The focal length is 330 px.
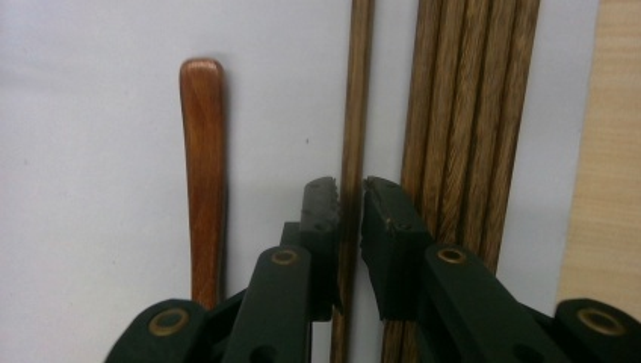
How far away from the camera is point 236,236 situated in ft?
0.389

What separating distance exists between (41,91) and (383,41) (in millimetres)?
128

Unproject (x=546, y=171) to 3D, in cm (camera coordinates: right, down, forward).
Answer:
(7.3, -0.3, 10.6)

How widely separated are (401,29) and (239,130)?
0.212ft

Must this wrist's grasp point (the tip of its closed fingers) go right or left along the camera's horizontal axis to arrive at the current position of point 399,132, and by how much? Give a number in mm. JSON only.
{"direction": "right", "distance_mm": 18}

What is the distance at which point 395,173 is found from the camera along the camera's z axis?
0.112 meters

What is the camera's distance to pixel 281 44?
11.3cm

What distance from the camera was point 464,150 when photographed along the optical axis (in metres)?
0.102

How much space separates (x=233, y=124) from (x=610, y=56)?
13.8cm

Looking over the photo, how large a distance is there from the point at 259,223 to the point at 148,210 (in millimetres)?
42

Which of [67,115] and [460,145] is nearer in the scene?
[460,145]

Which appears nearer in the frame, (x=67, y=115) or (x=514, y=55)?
(x=514, y=55)

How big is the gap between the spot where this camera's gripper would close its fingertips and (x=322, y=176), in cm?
1.2

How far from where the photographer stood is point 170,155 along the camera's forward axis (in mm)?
120

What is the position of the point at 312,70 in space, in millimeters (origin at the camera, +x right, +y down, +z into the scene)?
(-3, -38, 112)

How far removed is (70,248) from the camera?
0.415 feet

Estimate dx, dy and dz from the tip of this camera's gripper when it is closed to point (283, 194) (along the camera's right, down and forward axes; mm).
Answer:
(-22, -2, 3)

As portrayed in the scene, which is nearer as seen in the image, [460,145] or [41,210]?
[460,145]

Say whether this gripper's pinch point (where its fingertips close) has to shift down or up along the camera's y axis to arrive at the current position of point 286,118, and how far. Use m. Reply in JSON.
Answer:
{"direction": "up", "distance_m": 0.028}

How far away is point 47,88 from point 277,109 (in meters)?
0.090

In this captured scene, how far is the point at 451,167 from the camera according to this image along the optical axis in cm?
10.4

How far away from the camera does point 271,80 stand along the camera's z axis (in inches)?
4.49

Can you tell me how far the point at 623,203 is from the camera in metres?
0.121

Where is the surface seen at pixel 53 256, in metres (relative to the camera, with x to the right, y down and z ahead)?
(-0.104, 0.029, 0.127)
